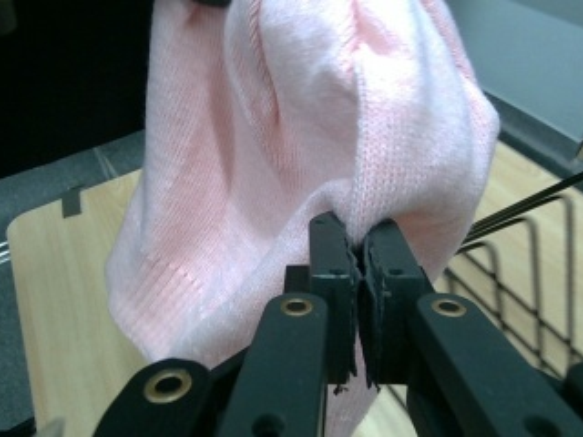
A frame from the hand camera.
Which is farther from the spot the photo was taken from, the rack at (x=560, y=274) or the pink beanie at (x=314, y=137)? The rack
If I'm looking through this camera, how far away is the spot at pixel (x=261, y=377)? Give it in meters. 0.054 m
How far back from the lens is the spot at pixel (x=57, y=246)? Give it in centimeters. 46.0 cm
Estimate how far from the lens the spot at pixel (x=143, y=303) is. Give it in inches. 7.5 in
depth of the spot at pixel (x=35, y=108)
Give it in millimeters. 1213 mm
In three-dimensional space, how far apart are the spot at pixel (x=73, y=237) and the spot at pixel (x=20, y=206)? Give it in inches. 45.5 in
